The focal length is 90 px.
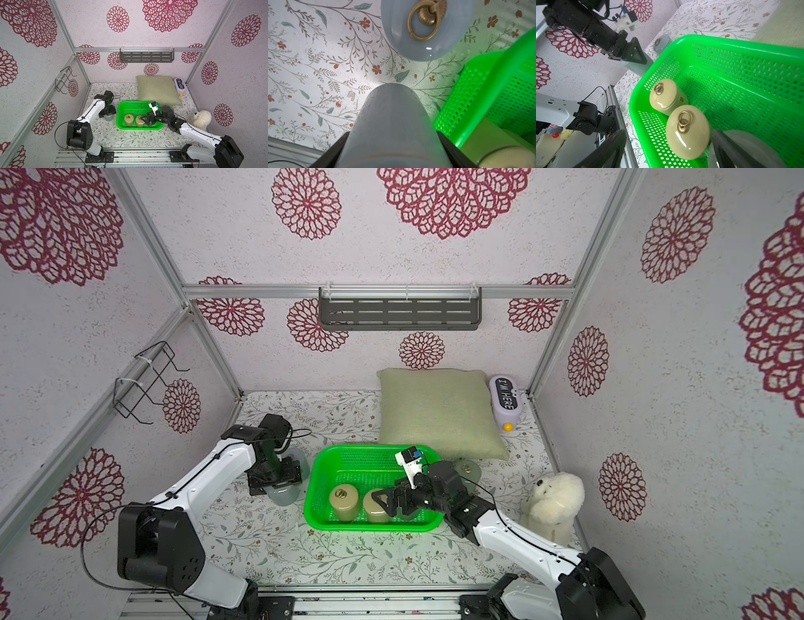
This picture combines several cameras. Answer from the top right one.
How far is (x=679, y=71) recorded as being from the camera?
0.340m

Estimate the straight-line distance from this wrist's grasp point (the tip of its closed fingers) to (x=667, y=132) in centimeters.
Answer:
8.6

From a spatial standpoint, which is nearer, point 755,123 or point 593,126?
point 755,123

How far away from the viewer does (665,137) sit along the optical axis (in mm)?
224

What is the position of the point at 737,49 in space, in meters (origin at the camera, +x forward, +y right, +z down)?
(0.178, 0.131, -0.059)

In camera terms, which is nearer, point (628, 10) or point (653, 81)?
point (653, 81)

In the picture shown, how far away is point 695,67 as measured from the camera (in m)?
0.327

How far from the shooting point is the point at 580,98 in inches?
23.37

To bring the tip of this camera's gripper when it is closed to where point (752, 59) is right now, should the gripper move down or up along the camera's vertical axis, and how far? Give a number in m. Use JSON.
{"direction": "up", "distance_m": 0.089}

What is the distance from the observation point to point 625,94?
49.9 centimetres

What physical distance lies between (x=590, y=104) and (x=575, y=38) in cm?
36.1

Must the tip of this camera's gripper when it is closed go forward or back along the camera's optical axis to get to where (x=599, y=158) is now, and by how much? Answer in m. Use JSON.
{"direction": "back", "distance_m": 0.034}

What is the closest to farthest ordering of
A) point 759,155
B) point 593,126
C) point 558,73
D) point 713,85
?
point 759,155 < point 713,85 < point 593,126 < point 558,73

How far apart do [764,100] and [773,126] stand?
4.5 cm

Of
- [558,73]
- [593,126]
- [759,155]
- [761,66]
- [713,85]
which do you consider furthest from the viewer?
[558,73]

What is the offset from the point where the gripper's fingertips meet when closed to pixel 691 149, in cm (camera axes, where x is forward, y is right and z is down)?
(4.8, 3.4, 4.5)

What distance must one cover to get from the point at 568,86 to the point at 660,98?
0.640 metres

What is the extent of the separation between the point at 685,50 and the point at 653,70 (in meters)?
0.121

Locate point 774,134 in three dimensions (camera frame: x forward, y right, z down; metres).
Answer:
(0.167, 0.188, 0.087)

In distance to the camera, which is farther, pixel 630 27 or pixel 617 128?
pixel 617 128

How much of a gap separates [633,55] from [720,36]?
0.309 m

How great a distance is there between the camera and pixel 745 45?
6.64 inches

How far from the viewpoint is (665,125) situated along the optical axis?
268mm

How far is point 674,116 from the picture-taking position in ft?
0.587

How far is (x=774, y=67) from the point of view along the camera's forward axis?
0.150 m

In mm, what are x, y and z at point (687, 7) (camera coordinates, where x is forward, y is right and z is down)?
(586, 120, -438)

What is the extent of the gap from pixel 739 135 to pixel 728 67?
14.7cm
